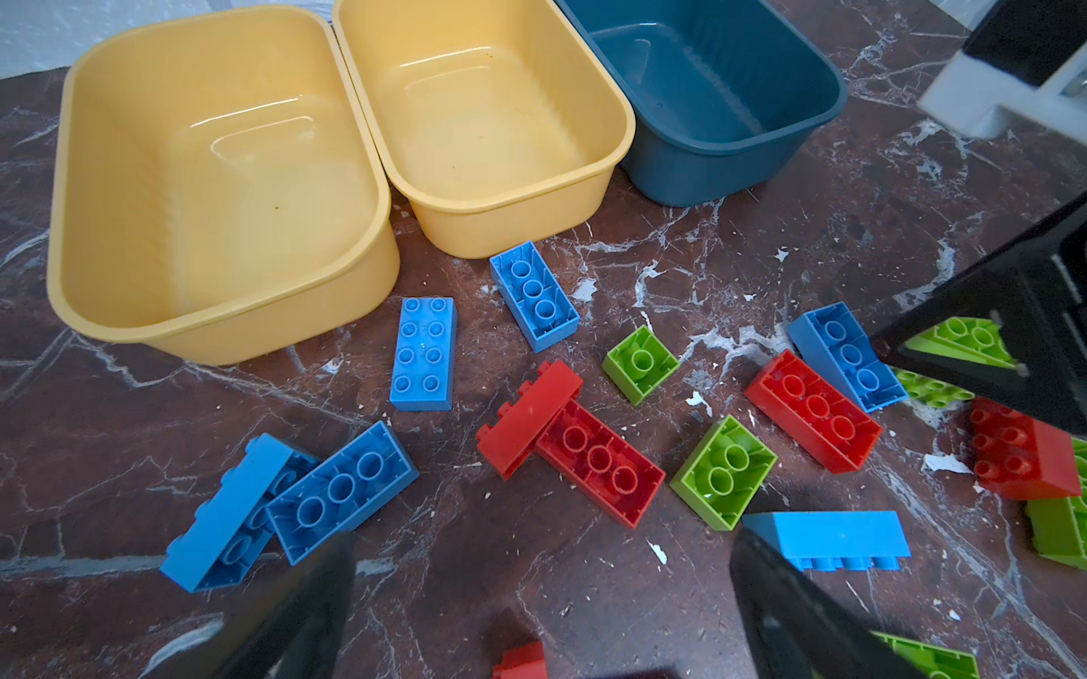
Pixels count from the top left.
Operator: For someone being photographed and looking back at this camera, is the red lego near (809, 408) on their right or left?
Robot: Left
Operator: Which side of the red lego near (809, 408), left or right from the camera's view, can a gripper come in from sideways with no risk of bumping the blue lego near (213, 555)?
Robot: Right
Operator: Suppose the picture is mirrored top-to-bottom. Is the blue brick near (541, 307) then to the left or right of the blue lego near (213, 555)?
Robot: Right
